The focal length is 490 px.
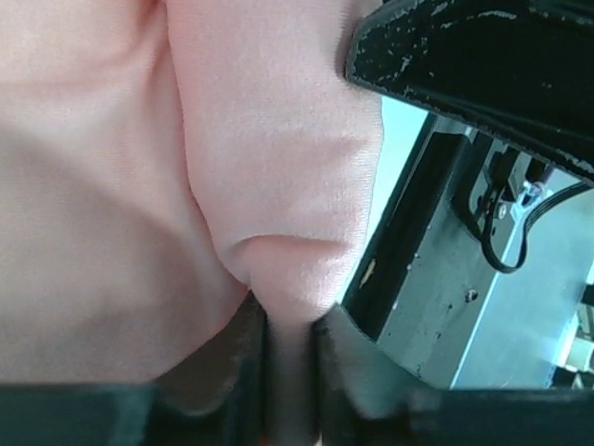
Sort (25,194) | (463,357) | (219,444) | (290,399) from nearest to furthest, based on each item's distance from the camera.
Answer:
(219,444) → (25,194) → (290,399) → (463,357)

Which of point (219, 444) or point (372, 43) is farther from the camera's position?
point (372, 43)

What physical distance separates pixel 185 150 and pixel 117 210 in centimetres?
2.3

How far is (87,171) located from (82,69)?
21 millimetres

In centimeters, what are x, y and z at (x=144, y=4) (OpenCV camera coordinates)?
(-3.3, -4.7, 10.7)

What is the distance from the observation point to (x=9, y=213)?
9.5 cm

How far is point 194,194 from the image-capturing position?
0.124m

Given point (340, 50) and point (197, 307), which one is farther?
point (197, 307)

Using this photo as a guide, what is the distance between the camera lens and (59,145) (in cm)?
9.9

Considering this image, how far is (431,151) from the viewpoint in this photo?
0.270m

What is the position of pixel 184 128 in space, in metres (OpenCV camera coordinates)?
(-0.027, -0.022, 0.117)

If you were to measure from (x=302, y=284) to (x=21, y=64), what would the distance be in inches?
2.85

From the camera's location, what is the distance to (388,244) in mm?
255

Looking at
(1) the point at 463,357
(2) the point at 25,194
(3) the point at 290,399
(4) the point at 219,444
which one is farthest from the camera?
(1) the point at 463,357

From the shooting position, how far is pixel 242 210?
116 millimetres

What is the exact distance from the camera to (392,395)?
7.2cm

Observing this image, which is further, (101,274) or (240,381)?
(101,274)

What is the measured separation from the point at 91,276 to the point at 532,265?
1.332 feet

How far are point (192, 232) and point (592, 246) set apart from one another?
66.1 centimetres

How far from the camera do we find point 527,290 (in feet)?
1.415

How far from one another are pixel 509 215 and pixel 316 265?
0.864 ft

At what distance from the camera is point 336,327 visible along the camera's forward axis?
4.37 inches

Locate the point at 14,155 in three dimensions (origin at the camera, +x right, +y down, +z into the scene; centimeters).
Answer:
(-5.4, -1.3, 9.3)
